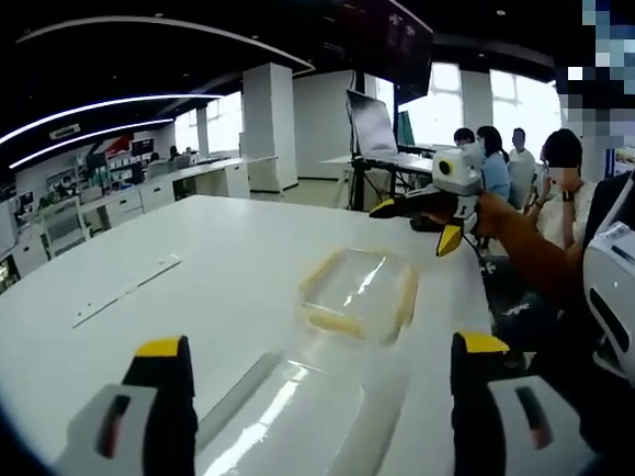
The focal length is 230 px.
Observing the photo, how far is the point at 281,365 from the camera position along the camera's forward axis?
0.723 feet

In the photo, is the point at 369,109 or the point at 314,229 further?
the point at 369,109

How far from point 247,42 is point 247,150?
7.180 ft

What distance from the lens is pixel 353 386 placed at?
0.192m

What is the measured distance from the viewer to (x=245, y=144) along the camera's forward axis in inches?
161.78

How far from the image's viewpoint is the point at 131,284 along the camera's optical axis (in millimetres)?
345

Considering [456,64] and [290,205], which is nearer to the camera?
[290,205]

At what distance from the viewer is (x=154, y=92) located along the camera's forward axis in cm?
329.4

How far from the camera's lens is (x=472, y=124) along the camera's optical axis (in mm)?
3372

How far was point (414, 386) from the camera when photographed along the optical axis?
182 mm

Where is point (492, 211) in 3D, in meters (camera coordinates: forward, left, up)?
(0.292, -0.283, 0.041)

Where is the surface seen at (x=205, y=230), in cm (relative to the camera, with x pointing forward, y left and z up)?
(59.0, 31.1, 1.8)

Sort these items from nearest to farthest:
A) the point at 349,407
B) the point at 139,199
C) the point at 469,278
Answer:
the point at 349,407
the point at 469,278
the point at 139,199

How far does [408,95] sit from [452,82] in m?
3.542

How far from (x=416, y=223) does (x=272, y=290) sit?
0.389 meters

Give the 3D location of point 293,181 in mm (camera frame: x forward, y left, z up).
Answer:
(4488, 481, 1120)

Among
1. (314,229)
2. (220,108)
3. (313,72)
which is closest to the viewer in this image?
(314,229)

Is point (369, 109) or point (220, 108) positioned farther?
point (220, 108)

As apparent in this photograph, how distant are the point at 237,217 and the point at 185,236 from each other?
17.4cm

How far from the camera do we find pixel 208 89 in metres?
4.256

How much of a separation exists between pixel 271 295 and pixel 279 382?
0.152 metres

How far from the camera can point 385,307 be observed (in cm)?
29.7

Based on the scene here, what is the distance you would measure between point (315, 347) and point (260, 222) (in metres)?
0.450
